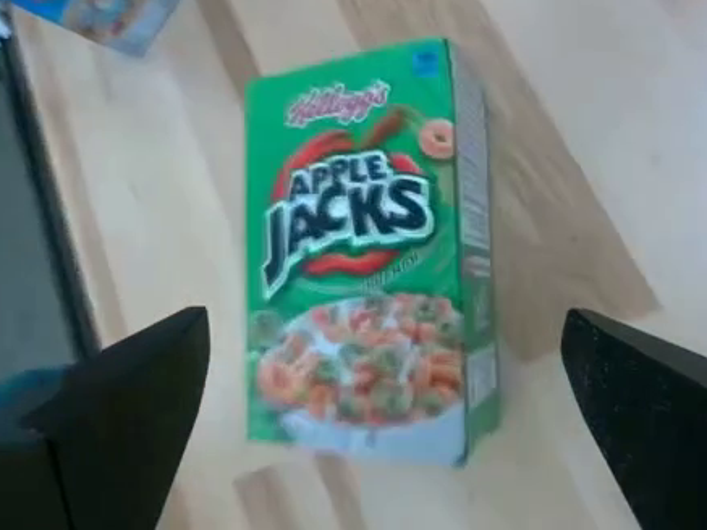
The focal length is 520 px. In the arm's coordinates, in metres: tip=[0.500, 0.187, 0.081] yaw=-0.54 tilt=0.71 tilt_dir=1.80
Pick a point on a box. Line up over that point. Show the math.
Box: at (372, 333)
Spot straight below the gripper: (450, 328)
Error right in the image: about -0.022 m
Error up in the image: about -0.002 m
Image right, in the arm's axes = (cos(yaw), sin(yaw)) = (cos(-0.54), sin(-0.54)) = (0.858, -0.514)
Image up, in the arm's axes = (-sin(yaw), cos(yaw)) = (0.514, 0.858)
Move = error right * image right + error up * image up = -0.022 * (0.858, -0.514) + (-0.002) * (0.514, 0.858) = (-0.020, 0.010) m
Goal = tip + move = (0.500, 0.187) + (-0.020, 0.010) = (0.480, 0.197) m
Distance to move = sqrt((-0.020)^2 + 0.010^2) = 0.022 m
Lined up before moving (within 0.02 m)? 0.022 >= 0.02, so no
